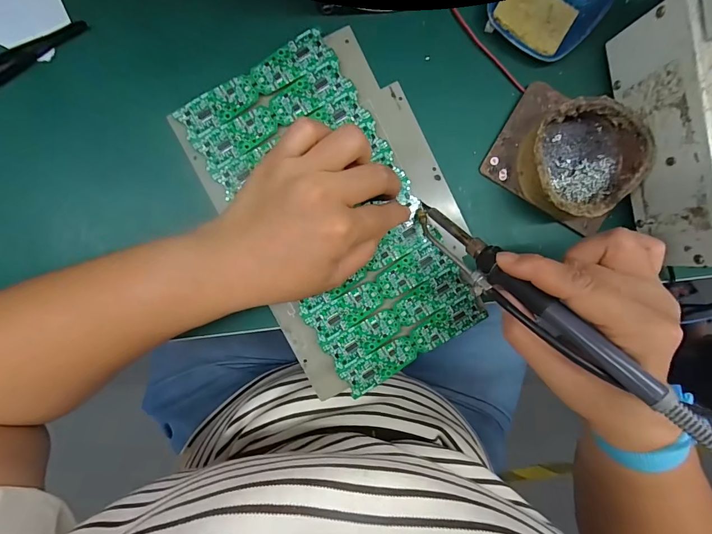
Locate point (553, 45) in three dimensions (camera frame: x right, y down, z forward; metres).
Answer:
(0.152, -0.171, 0.281)

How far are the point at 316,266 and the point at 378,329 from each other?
0.320 ft

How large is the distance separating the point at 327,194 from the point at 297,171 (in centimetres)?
2.3

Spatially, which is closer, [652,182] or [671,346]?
[671,346]

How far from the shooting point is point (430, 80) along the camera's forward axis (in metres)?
0.288

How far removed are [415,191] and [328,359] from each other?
15.1 centimetres

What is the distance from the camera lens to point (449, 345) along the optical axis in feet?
1.581

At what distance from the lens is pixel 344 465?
222 millimetres

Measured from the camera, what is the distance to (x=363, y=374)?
11.46 inches

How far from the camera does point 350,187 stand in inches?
8.62

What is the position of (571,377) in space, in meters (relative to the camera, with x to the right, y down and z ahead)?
(0.124, 0.064, 0.210)

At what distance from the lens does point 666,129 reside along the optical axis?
0.827 ft

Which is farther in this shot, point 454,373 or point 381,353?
point 454,373

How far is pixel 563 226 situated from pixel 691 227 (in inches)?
3.06

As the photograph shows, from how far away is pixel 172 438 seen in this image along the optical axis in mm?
484

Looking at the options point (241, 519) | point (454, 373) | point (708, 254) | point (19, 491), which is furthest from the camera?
point (454, 373)

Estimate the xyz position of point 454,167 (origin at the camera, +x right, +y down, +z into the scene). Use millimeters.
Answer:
(79, -79, 291)

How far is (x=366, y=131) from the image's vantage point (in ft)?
0.914

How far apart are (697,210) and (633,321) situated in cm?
12.4

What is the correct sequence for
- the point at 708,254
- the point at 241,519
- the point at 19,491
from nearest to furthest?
the point at 241,519, the point at 19,491, the point at 708,254

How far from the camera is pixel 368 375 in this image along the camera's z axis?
0.292 meters

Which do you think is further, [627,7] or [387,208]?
[627,7]

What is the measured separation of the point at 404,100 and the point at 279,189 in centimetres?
13.9
